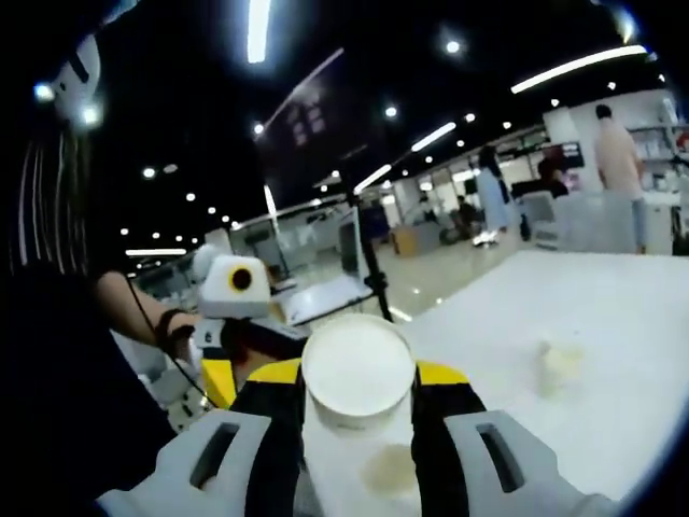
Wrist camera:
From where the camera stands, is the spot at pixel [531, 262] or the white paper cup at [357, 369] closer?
The white paper cup at [357, 369] is closest.
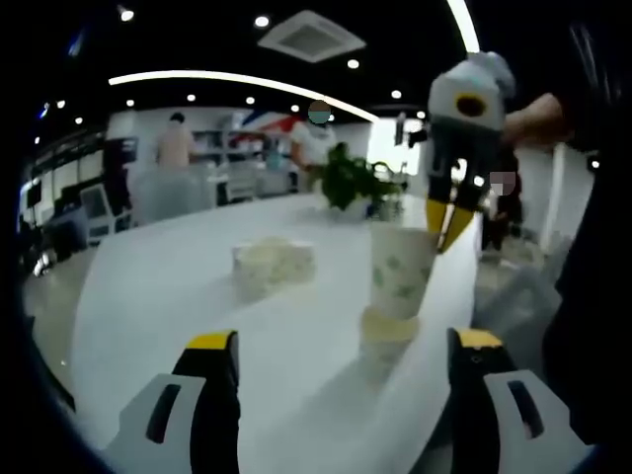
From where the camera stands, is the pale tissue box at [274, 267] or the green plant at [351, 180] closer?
The pale tissue box is closest.
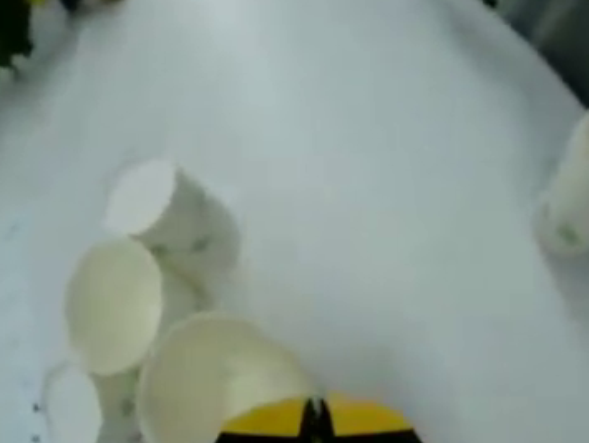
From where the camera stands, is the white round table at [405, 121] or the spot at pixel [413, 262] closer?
The spot at pixel [413, 262] is closest.
